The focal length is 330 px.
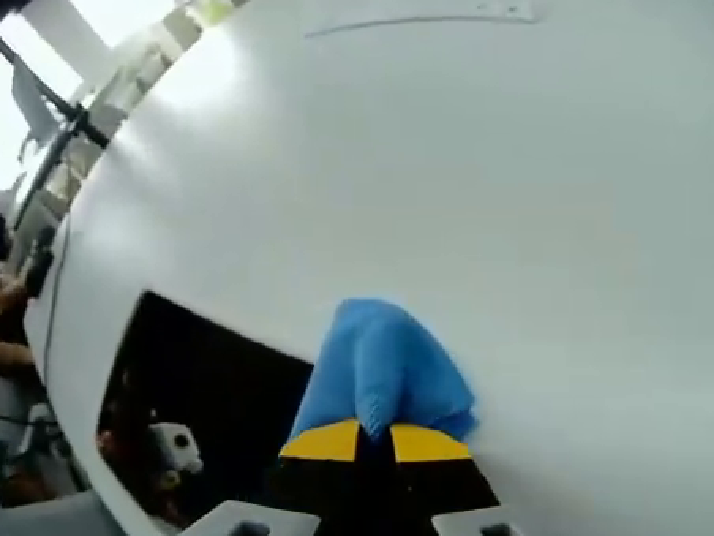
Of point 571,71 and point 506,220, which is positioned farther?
point 571,71

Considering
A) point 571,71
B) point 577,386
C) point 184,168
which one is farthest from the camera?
point 184,168

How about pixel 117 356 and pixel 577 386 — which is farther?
pixel 117 356

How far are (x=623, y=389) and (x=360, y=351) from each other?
125 millimetres

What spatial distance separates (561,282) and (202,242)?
0.819ft

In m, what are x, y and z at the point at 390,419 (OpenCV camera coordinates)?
(0.012, 0.052, 0.105)

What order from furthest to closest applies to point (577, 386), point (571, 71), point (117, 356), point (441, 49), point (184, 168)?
point (184, 168) → point (441, 49) → point (117, 356) → point (571, 71) → point (577, 386)

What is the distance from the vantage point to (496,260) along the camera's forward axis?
16.1 cm

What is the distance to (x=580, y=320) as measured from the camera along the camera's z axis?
5.24 inches

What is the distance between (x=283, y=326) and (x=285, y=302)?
0.01 m

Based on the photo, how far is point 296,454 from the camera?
8.2 cm

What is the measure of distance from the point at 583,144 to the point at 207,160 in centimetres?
32.7

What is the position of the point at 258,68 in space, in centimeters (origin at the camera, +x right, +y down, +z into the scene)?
(-13.0, -26.3, 37.1)

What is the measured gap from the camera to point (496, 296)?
0.504 ft

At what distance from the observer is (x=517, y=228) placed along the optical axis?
164 millimetres

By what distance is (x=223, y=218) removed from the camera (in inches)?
9.87

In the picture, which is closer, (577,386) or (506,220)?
(577,386)

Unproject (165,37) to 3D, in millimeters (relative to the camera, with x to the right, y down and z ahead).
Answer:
(-2388, -2887, 2900)

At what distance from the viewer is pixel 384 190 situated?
0.20 meters

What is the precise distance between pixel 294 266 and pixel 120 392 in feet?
0.62

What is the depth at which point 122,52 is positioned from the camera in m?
2.59

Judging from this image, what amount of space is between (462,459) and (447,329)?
0.265 feet

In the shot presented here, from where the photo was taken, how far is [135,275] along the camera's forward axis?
0.27m
